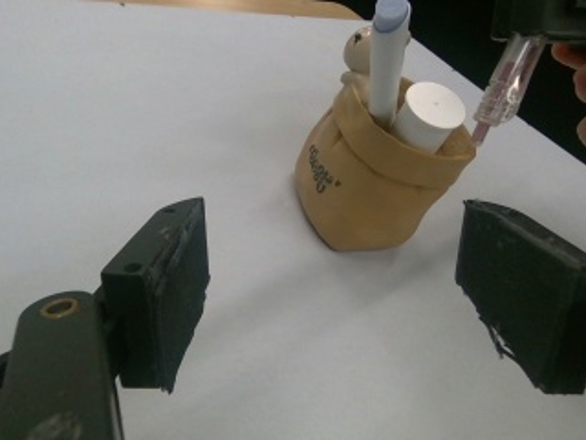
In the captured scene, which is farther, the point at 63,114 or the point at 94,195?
the point at 63,114

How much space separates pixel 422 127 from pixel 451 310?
11.4 cm

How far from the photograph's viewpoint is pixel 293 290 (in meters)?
0.20

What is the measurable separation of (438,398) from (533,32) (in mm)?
164

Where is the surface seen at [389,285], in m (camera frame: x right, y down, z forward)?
(0.054, 0.036, 0.223)

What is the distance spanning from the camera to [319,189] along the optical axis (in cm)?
21.6

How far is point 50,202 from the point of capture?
18.5 cm

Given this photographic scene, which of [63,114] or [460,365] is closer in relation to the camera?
[460,365]

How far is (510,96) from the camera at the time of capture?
17.2 cm

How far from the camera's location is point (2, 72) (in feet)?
0.77

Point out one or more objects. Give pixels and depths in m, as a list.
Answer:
- white cylinder [429,112]: 0.165 m
- tan pouch [372,184]: 0.191 m

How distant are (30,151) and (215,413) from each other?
0.16m

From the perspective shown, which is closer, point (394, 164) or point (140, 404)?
point (140, 404)

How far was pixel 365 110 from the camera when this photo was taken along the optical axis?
18.6 centimetres

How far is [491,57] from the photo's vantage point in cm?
98.1

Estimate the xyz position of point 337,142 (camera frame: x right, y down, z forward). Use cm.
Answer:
(2.3, -3.9, 20.1)

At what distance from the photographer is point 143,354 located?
0.07 meters

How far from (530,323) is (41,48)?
1.037 ft
